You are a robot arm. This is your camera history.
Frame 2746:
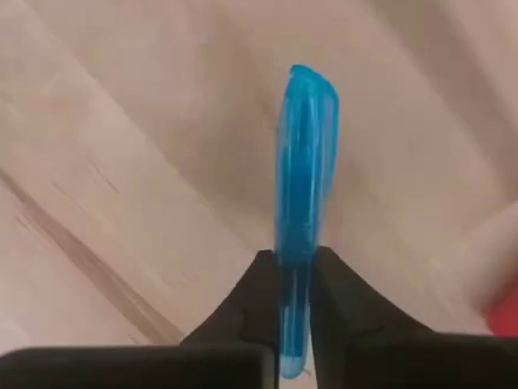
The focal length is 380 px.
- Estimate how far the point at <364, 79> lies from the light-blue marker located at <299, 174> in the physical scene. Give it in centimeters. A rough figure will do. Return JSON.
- {"value_cm": 4}
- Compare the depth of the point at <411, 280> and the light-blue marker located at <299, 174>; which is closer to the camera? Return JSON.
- {"value": "light-blue marker located at <299, 174>"}
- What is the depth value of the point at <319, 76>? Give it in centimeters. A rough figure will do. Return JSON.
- {"value_cm": 12}
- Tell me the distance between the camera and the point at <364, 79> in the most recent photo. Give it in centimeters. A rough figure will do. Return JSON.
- {"value_cm": 12}
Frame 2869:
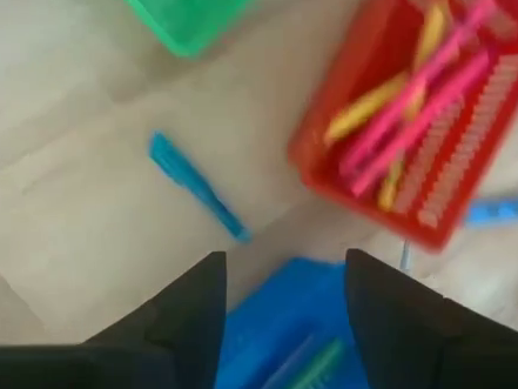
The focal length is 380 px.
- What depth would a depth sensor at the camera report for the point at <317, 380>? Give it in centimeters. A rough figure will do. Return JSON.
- {"value_cm": 28}
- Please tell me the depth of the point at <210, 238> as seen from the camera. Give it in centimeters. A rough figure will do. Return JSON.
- {"value_cm": 24}
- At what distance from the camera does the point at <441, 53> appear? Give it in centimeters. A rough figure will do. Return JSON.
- {"value_cm": 23}
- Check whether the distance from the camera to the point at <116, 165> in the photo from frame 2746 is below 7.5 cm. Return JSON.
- {"value": false}
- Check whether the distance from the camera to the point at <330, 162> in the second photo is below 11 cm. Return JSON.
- {"value": false}
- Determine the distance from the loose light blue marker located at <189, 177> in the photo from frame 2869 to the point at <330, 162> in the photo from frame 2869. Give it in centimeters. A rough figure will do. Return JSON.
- {"value_cm": 9}
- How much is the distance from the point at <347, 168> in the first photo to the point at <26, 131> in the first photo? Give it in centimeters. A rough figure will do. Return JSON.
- {"value_cm": 11}
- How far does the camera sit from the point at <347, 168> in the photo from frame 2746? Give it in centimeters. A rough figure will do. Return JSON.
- {"value_cm": 13}
